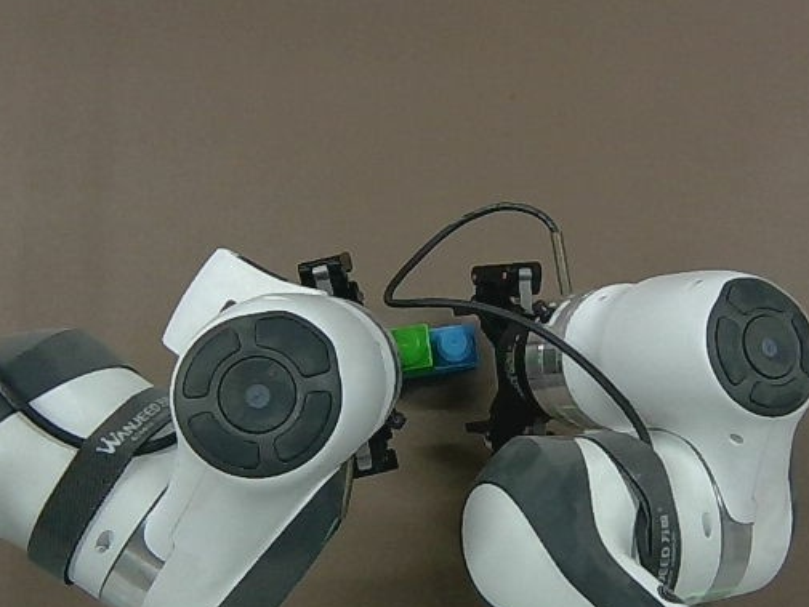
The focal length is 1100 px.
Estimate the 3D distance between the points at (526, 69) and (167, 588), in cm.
53.9
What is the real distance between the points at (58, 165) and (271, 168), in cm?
16.9
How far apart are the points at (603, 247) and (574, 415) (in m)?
0.253
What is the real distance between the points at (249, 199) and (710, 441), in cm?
47.3
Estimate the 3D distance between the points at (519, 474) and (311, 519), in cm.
10.1
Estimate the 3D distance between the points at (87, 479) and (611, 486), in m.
0.240
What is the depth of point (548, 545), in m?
0.507
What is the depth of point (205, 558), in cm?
48.1
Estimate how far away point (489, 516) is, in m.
0.534
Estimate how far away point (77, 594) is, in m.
0.837
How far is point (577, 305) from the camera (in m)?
0.635
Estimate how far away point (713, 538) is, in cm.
55.2
